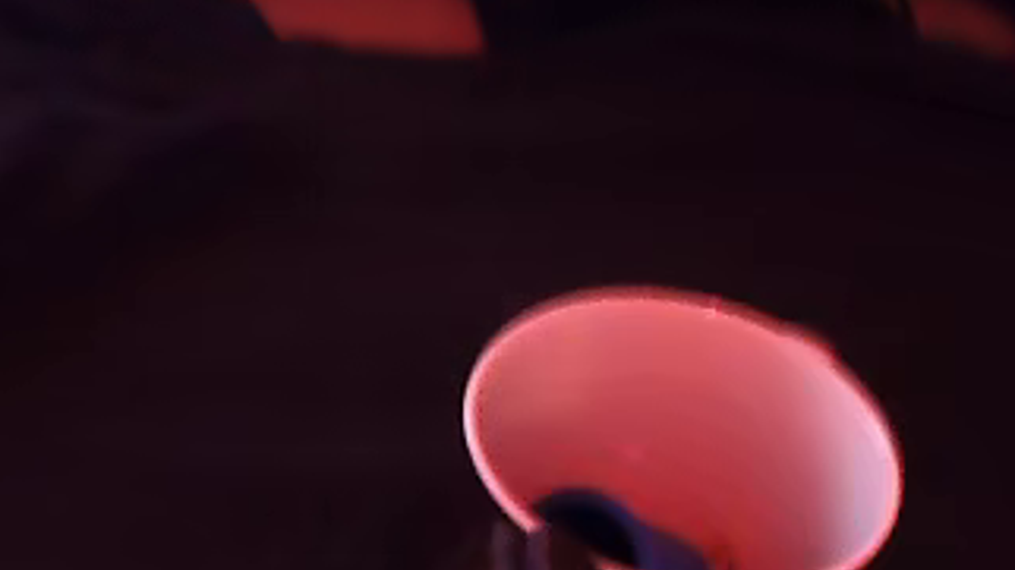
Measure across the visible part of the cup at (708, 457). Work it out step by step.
Physical span ~ 8.1 cm
Edges: (475, 370), (894, 527)
Span in pixels = sqrt((894 - 475)**2 + (527 - 370)**2) = 447 px
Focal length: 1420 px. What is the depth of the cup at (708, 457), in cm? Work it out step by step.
Depth = focal length * physical span / span in pixels = 1420 * 8.1 / 447 = 25.7 cm
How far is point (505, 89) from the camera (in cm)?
50.6
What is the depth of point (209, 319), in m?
0.398
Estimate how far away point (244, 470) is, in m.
0.353
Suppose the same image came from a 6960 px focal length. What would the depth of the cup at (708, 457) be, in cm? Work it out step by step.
Depth = focal length * physical span / span in pixels = 6960 * 8.1 / 447 = 126.1 cm
